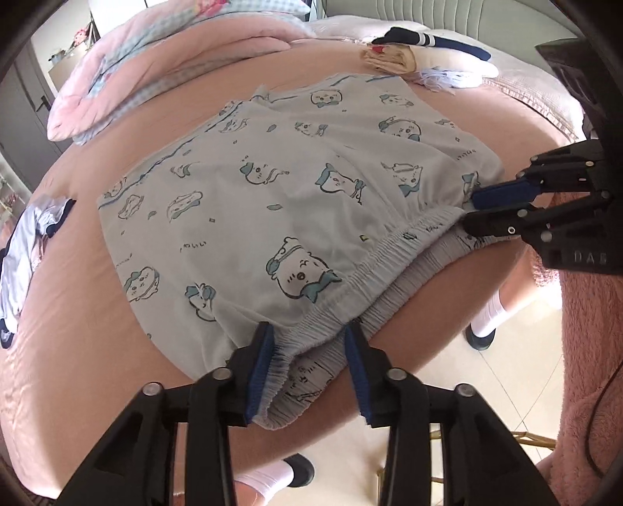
Where in the image do you see the floor, and how far from the camera (in cm)? Return JSON.
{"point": [486, 382], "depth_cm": 46.4}
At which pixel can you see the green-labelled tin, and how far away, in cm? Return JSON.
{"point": null, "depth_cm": null}
Where in the image do you see the shorts, and how far from the camera (in cm)? Return JSON.
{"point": [272, 202], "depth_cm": 16.8}
the point at (x=296, y=99) or the point at (x=131, y=357) nearer to camera
Return JSON.
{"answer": "point at (x=131, y=357)"}
